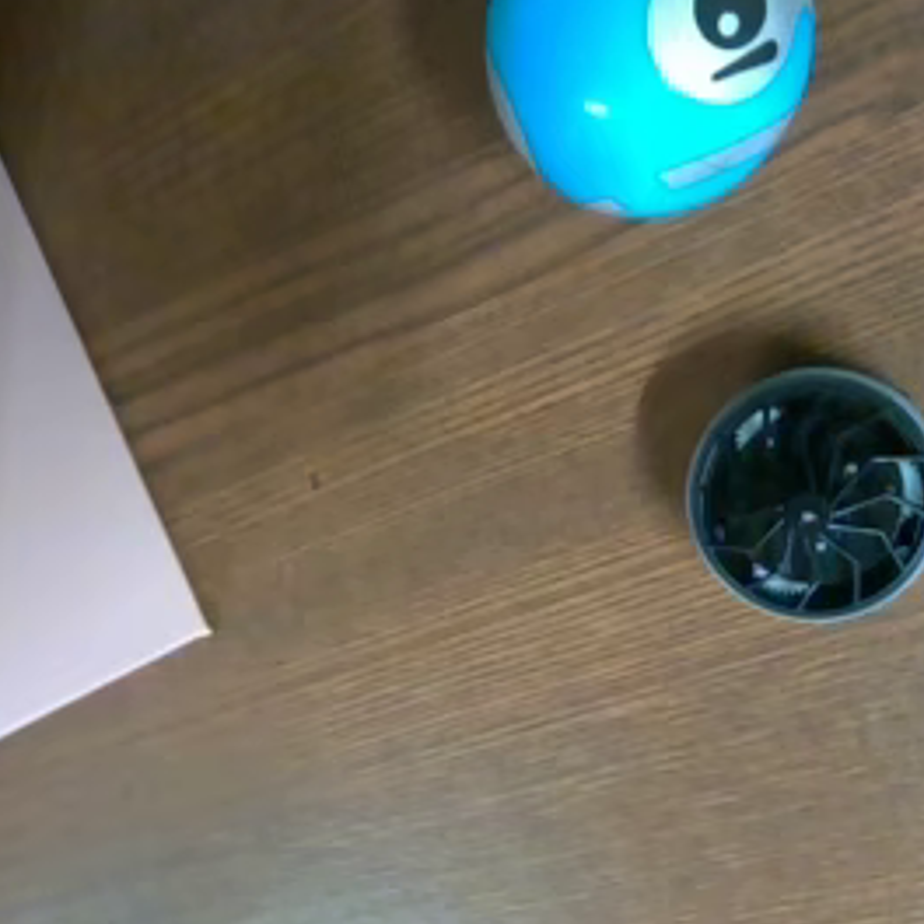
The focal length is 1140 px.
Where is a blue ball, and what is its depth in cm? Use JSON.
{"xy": [645, 75], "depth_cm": 19.1}
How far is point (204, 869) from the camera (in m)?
0.341
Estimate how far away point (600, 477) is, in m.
0.272
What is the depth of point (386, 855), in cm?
32.0
